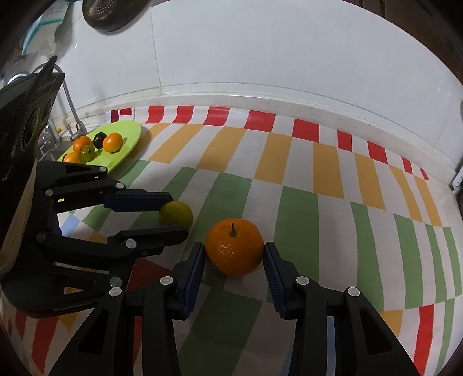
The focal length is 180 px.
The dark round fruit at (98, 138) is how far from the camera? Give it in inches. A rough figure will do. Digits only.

9

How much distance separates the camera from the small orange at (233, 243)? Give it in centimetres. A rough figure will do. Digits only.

11

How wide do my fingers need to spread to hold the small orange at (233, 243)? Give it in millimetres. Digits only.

38

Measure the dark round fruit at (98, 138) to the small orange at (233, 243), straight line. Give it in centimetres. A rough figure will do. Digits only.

30

